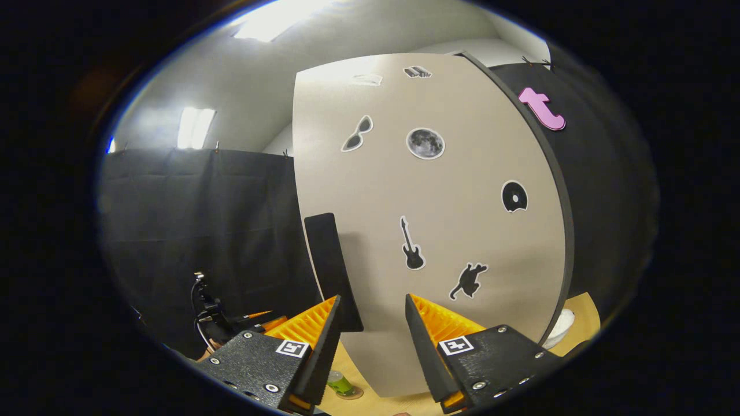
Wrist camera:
[request] how far pixel column 277, row 337 from pixel column 315, row 331
I need it in inches. Round it.
[reply] 1 inch
[request] How far back from pixel column 312, row 335 is pixel column 311, row 221 along the optical axis in inches? Round it.
[reply] 4 inches
[request] Range to pixel column 277, row 337 in inches? Round it.
[reply] 3 inches
[request] For this image, determine the depth of pixel column 315, row 331. I need it in inches. Round it.
[reply] 3 inches
[request] Which sits closer to the camera, pixel column 328, row 223 or pixel column 277, row 330, in this frame?
[reply] pixel column 277, row 330
[request] What's the straight distance from pixel column 328, row 223 over to pixel column 312, row 335 in inches? Round it.
[reply] 4 inches
[request] distance from camera to pixel column 321, row 315 in inches? Round it.
[reply] 4 inches
